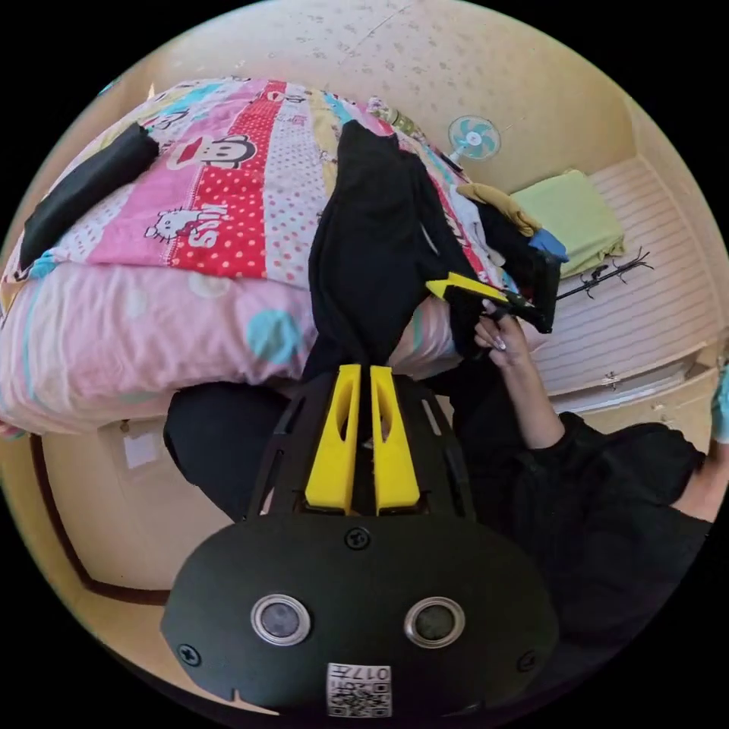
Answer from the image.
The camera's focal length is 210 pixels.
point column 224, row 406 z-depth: 20.2 cm.
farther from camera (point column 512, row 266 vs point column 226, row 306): Point column 512, row 266.
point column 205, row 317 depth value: 17.5 cm.
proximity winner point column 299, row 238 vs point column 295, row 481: Point column 295, row 481.
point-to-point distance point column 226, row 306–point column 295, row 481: 20.5 cm.
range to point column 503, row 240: 61.1 cm.
